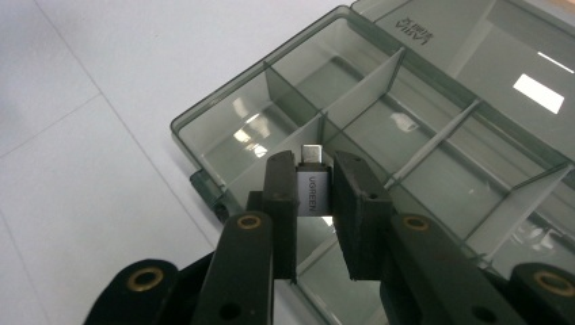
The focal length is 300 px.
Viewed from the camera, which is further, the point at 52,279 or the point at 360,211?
the point at 52,279

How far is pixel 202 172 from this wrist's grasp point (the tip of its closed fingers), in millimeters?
60

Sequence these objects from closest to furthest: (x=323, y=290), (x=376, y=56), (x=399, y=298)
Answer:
(x=399, y=298), (x=323, y=290), (x=376, y=56)

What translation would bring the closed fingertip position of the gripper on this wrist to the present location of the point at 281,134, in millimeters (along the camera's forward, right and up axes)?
(82, -12, 25)

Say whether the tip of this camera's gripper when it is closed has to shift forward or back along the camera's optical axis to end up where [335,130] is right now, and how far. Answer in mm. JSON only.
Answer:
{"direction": "forward", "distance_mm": 37}

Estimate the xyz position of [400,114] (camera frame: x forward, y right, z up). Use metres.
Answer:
(0.194, 0.075, 0.031)

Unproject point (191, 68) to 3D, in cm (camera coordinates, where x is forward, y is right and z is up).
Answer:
(22.3, -7.2, 7.1)

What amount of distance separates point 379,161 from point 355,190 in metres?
0.114

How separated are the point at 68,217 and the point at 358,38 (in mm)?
218

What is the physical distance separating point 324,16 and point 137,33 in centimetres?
16.0

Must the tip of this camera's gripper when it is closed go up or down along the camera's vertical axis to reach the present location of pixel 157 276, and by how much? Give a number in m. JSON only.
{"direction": "down", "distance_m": 0.016}

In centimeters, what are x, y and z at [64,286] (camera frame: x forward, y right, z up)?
(16.6, -12.7, -7.1)

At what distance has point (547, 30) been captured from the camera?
0.698ft

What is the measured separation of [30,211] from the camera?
18.5 cm

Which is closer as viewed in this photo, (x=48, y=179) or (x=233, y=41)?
(x=48, y=179)

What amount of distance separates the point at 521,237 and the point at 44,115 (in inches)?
12.56

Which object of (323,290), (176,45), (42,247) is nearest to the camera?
(323,290)

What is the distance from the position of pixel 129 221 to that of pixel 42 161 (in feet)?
0.268

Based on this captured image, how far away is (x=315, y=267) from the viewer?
160 mm

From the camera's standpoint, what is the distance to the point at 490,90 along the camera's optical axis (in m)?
0.197

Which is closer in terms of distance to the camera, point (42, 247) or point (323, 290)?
point (323, 290)

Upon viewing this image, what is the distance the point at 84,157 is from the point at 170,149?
5.9 cm

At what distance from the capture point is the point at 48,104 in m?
0.218

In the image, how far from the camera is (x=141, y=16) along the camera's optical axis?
248 mm

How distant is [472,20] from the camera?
0.221 meters

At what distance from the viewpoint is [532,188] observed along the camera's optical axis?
0.145 metres

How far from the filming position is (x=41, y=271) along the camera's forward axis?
0.170 metres
